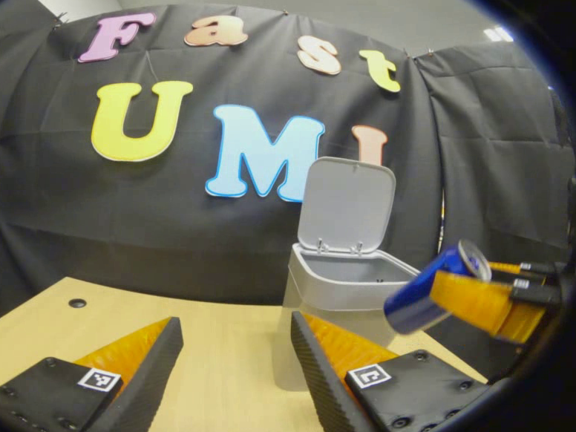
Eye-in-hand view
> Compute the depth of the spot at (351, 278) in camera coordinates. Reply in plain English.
It's 51.0 centimeters away.
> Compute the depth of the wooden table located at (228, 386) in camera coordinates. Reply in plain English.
It's 35.5 centimeters away.
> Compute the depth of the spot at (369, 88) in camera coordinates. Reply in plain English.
It's 80.7 centimeters away.
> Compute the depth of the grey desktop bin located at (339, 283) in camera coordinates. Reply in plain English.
It's 31.3 centimeters away.
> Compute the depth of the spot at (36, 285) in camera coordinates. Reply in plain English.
It's 48.1 centimeters away.
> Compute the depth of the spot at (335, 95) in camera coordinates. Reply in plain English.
It's 76.6 centimeters away.
